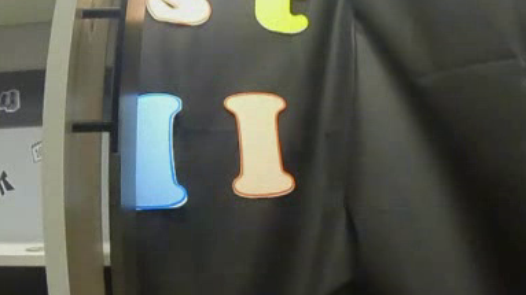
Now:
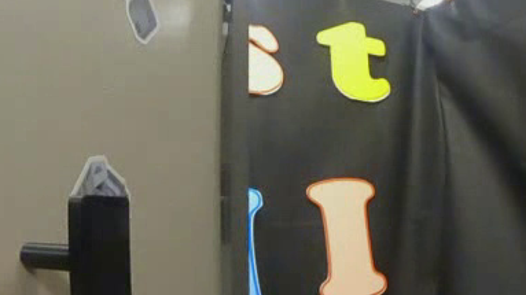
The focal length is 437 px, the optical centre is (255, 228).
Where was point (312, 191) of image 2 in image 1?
[228, 102]
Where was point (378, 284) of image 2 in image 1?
[287, 183]
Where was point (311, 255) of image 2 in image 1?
[225, 155]
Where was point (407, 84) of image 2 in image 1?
[326, 21]
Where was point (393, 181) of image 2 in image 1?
[308, 100]
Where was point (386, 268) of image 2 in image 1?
[296, 171]
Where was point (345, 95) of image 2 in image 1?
[265, 27]
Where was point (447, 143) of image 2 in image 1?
[357, 69]
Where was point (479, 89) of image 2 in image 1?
[385, 22]
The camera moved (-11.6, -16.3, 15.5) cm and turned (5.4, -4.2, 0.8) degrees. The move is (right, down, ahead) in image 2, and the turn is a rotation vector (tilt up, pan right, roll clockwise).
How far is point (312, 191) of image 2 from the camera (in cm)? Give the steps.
Same point in image 1: (228, 102)
Lens distortion: too large to triangulate
Depth by eye ≈ 93.3 cm
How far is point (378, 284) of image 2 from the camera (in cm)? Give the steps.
Same point in image 1: (287, 183)
Lens distortion: too large to triangulate
Depth by eye ≈ 96.1 cm
